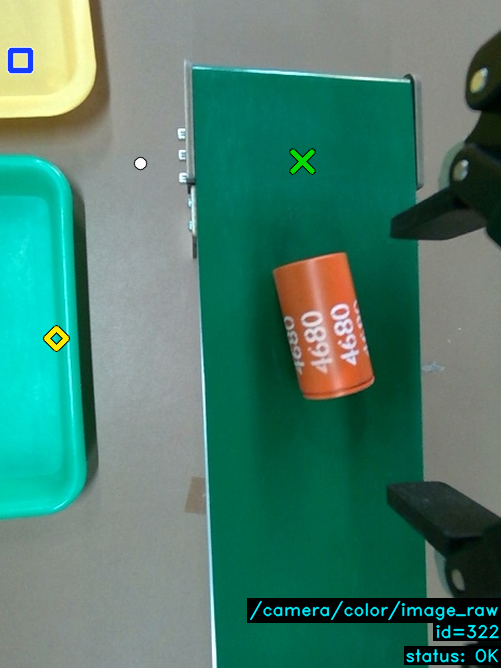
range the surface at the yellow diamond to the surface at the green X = 21.9 cm
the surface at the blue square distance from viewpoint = 30.2 cm
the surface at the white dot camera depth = 31.9 cm
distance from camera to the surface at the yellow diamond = 31.0 cm
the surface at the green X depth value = 26.9 cm
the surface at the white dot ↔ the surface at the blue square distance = 11.1 cm
